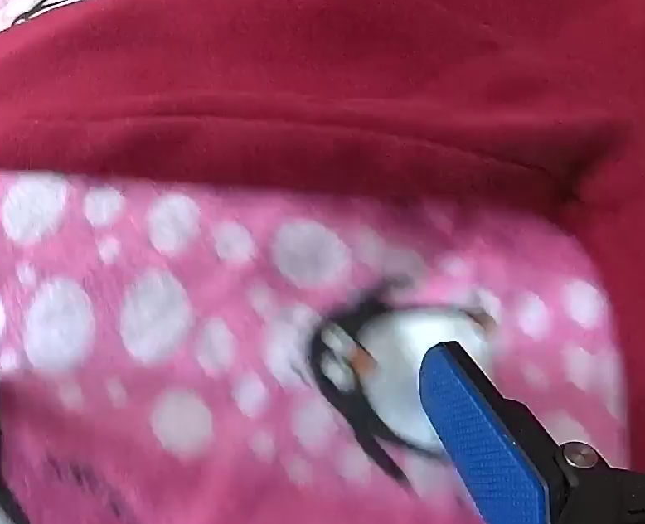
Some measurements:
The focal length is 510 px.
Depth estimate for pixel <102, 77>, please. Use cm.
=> It's 10.8 centimetres away.
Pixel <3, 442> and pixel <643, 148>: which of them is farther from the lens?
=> I think pixel <643, 148>.
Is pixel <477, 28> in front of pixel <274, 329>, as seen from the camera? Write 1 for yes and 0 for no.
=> 0
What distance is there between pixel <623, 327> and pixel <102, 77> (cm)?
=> Roughly 14.3 centimetres in a straight line.
